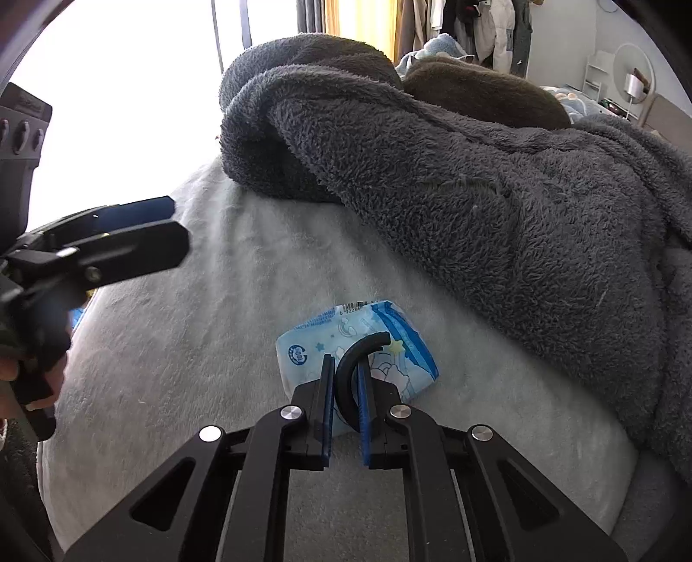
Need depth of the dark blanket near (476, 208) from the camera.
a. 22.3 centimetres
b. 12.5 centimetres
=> b. 12.5 centimetres
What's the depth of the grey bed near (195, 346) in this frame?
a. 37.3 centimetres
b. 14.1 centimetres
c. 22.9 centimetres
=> b. 14.1 centimetres
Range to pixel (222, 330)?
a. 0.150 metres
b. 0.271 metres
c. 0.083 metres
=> a. 0.150 metres
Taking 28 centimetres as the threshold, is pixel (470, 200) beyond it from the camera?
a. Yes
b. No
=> b. No
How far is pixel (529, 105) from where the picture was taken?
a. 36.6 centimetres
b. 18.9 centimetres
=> b. 18.9 centimetres
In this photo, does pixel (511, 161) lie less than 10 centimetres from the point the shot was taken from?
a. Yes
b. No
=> b. No
